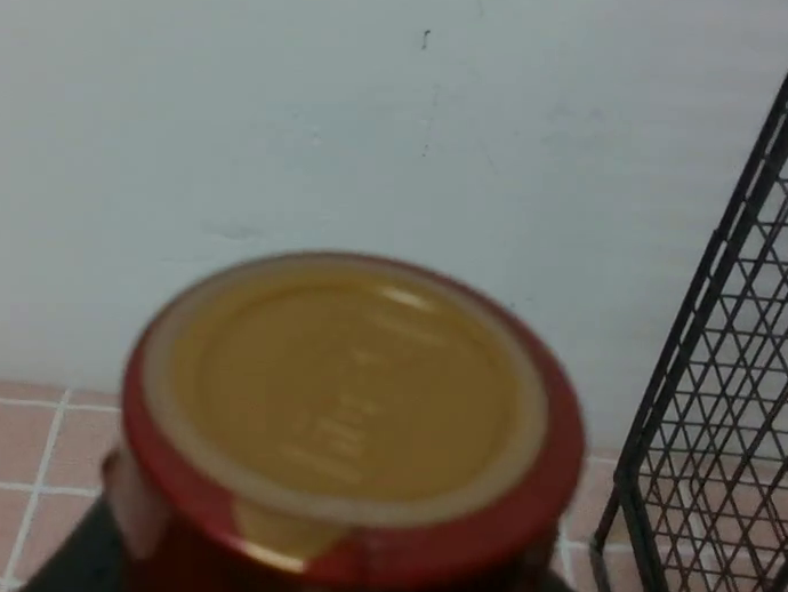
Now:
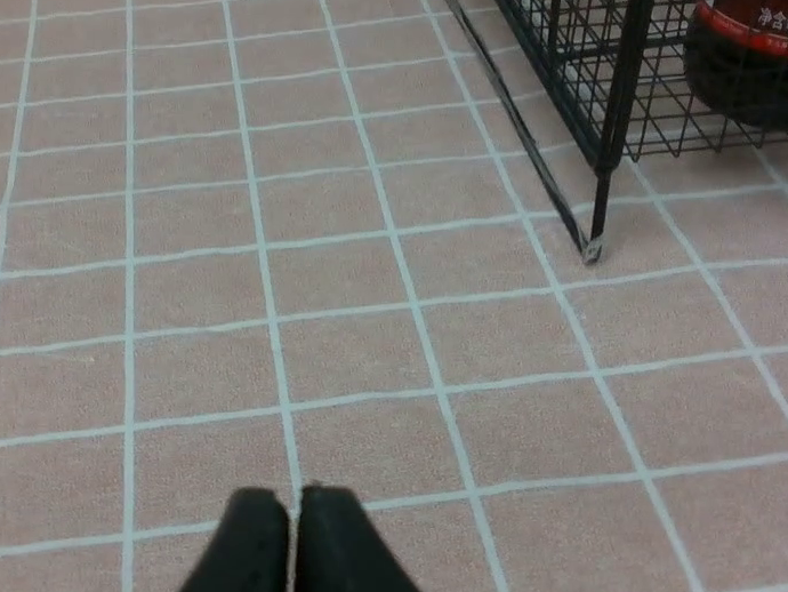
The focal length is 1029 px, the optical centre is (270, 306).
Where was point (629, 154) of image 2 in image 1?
out of view
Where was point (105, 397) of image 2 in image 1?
out of view
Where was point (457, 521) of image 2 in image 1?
out of view
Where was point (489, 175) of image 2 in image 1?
out of view
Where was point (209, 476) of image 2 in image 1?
out of view
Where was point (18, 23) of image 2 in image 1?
[16, 494]
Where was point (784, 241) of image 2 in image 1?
out of view
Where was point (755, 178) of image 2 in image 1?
out of view
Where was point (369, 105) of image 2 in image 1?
out of view
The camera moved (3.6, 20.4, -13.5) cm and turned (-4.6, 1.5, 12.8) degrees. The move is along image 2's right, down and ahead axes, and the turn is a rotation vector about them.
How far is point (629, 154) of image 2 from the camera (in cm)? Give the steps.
Match in image 1: out of view, so can't triangulate
Depth ≈ 40.3 cm
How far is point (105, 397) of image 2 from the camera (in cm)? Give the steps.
Match in image 1: out of view, so can't triangulate
Depth ≈ 33.3 cm
